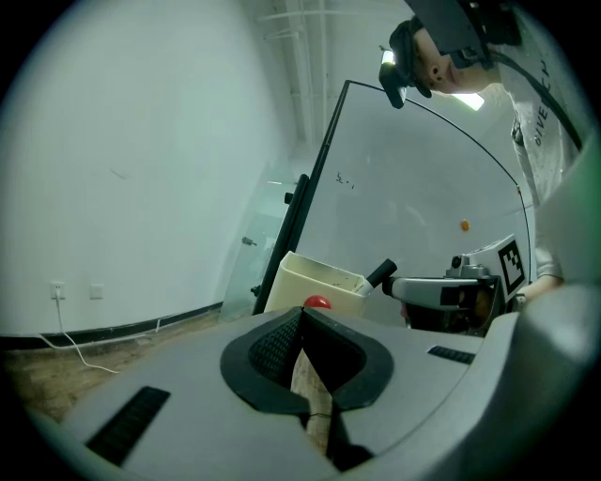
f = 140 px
1. which is nearer, the small red ball at (316, 302) or the spot at pixel (249, 259)
[A] the small red ball at (316, 302) [B] the spot at pixel (249, 259)
[A]
2. Estimate the extra distance from the camera to the spot at pixel (192, 310) compared with the spot at pixel (324, 257).
[A] 1.11 m [B] 2.21 m
[A]
3. Is the tray at (300, 280) more than 0.2 m from where the picture was taken?
[A] Yes [B] No
[B]
